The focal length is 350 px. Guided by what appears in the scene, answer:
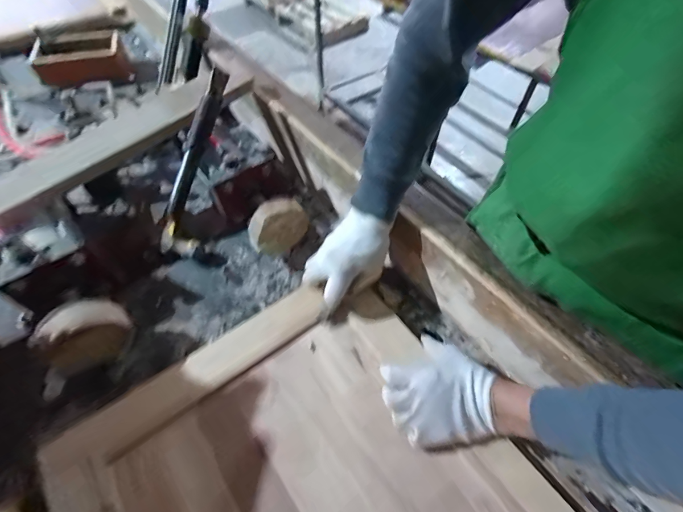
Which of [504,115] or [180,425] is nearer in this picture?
[180,425]

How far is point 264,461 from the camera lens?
15.50 inches

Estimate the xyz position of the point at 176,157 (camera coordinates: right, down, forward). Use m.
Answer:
(-0.336, -0.200, 0.703)

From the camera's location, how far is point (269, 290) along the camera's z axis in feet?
1.767

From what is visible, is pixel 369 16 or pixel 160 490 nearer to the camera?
pixel 160 490

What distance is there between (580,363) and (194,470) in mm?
436

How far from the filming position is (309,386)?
1.451ft

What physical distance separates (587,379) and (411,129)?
0.325 metres

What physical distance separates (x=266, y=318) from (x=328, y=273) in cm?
11.4

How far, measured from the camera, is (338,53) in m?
2.280

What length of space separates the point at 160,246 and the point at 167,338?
0.157 m

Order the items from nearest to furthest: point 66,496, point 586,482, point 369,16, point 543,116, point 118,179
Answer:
point 543,116 → point 66,496 → point 586,482 → point 118,179 → point 369,16

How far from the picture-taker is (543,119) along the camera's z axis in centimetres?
30.3

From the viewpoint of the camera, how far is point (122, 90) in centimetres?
81.9

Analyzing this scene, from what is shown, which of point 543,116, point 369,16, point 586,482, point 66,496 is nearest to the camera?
point 543,116

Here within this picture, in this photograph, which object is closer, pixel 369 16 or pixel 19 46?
pixel 19 46

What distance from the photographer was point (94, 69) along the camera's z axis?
82.1cm

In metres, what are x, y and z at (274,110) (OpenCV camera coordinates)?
(-0.117, -0.254, 0.604)

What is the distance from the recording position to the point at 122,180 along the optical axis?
2.146 feet

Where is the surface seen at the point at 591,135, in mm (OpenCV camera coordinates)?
(153, -74, 212)

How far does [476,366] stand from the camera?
0.409 meters

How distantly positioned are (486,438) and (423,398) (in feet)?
0.306

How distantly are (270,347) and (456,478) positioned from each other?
0.269 m
